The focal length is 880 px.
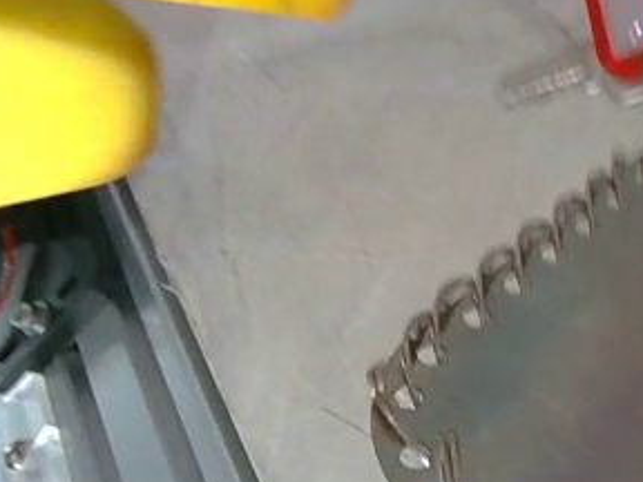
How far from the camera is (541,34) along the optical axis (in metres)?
0.247

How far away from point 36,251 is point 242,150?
0.099 m

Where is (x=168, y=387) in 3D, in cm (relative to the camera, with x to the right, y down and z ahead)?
(-4.9, 4.8, 29.6)

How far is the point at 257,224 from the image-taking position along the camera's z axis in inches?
11.64

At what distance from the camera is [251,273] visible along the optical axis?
0.290 m

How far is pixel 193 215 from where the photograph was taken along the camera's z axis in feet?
1.048

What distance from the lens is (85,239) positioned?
345 millimetres

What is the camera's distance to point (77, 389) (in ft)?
1.077

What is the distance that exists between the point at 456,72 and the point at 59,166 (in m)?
0.199

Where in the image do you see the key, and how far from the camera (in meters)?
[632,14], 0.224 meters

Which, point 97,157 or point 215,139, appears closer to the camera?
point 97,157

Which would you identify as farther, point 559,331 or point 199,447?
point 199,447

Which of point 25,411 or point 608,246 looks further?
point 25,411

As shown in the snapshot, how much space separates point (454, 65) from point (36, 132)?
0.203 m

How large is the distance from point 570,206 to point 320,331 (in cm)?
8.5

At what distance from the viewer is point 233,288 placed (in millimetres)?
292

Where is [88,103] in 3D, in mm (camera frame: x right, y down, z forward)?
(-19, -11, 75)

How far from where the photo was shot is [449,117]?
0.258 metres
